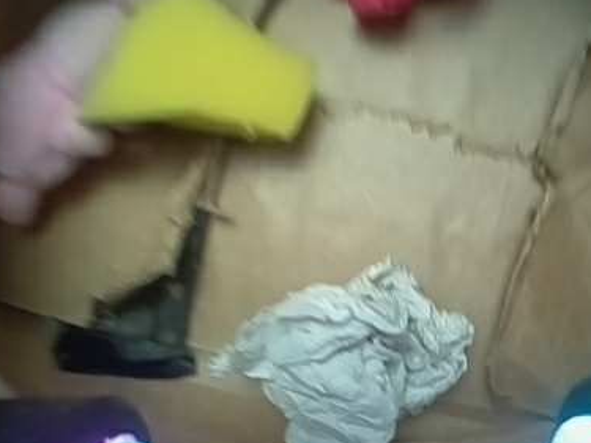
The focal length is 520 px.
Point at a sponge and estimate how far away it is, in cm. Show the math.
Pixel: (188, 65)
Opposite edges: (112, 49), (314, 69)
Apparent size = sqrt((314 - 112)^2 + (69 - 49)^2) = 203 px
Physical size ≈ 5.4 cm
Depth = focal length * physical size / apparent size = 520 * 5.4 / 203 = 13.8 cm
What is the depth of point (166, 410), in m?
0.169
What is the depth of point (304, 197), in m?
0.171
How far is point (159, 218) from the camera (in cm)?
17.0
